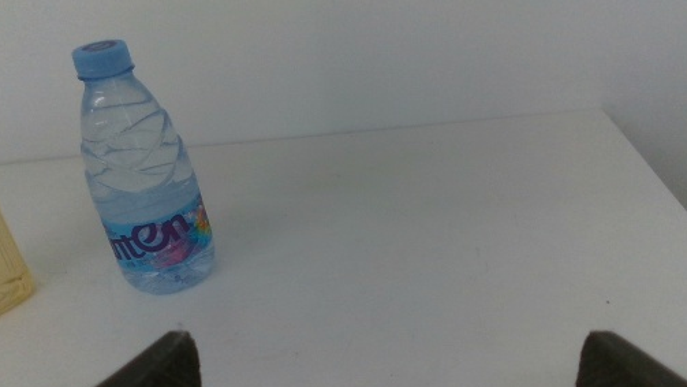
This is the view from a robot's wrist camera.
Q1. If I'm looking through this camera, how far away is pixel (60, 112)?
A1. 63.3 cm.

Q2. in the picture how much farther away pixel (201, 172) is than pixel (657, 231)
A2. 16.7 cm.

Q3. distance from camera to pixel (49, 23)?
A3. 58.8 cm.

